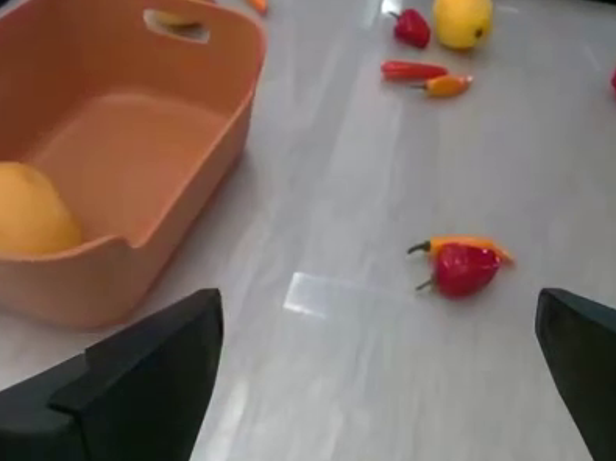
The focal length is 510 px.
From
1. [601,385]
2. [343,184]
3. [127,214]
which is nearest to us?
[601,385]

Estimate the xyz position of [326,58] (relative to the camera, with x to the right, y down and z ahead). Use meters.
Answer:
(0.016, -0.145, 0.426)

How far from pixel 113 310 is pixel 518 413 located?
20.2cm

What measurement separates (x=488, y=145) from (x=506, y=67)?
0.112m

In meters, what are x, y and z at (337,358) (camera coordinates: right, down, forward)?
(0.015, 0.065, 0.254)

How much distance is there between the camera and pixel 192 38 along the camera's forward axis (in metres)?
0.336

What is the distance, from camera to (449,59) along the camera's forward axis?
0.437 meters

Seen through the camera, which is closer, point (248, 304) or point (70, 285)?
point (70, 285)

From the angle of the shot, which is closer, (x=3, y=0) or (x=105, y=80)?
(x=105, y=80)

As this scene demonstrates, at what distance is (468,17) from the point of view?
1.375ft

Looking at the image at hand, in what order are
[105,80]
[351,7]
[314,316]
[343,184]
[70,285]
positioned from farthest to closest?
[351,7] > [105,80] > [343,184] > [314,316] > [70,285]

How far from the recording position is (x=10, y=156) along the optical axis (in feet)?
1.032

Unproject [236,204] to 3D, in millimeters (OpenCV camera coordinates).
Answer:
(-44, -16, 316)

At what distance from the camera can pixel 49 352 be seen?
250mm

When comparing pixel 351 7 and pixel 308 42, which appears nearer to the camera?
pixel 308 42

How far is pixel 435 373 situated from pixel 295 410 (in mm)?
73

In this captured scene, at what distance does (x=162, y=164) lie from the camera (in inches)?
13.06

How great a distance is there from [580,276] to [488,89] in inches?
7.35

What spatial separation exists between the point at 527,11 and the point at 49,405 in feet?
1.860

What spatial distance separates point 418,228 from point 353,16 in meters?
0.260

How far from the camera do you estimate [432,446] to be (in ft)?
0.749

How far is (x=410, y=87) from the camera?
1.332 feet

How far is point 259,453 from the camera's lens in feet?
0.734
